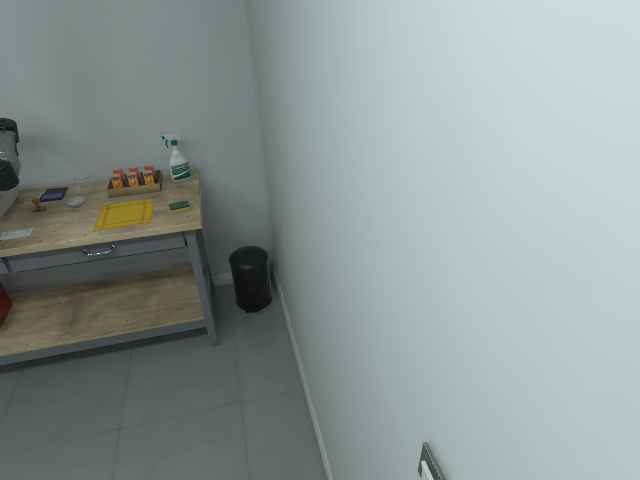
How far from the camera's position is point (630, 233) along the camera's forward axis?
0.283 meters

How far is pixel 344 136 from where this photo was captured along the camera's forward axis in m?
0.891

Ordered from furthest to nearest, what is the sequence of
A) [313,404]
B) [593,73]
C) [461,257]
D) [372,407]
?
[313,404]
[372,407]
[461,257]
[593,73]

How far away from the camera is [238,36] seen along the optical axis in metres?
2.252

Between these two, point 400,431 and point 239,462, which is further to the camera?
point 239,462

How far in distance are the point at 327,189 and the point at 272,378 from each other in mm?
1575

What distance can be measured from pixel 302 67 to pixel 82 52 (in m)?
1.536

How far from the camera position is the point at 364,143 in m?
0.775

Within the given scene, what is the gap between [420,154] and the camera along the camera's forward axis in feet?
1.849

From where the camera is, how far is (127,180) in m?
2.439

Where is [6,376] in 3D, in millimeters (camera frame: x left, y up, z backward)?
(1783, -776, -2422)

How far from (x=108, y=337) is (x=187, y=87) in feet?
4.739

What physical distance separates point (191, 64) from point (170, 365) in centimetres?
168.2

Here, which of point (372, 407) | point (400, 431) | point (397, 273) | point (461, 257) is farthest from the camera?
point (372, 407)

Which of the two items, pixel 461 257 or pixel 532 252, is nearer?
pixel 532 252

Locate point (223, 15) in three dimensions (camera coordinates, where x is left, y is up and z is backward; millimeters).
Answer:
(495, 1151, -2183)

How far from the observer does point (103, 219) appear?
2088 mm

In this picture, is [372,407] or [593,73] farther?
[372,407]

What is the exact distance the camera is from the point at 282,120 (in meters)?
1.688

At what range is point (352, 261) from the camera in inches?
38.62

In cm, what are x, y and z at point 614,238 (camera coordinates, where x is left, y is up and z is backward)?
(-20.4, 0.1, -29.5)

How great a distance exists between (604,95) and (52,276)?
3102 mm

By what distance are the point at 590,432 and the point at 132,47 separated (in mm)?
2438
